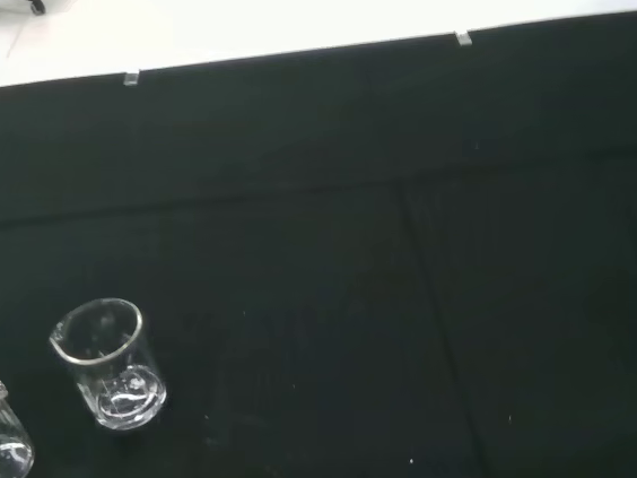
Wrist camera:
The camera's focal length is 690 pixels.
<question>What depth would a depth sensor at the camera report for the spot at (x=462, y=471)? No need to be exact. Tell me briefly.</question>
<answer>Estimated at 54 cm.</answer>
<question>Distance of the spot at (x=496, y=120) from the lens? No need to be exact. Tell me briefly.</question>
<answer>Its depth is about 89 cm.</answer>
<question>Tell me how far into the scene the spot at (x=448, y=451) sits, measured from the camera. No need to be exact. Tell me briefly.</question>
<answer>55 cm from the camera.</answer>
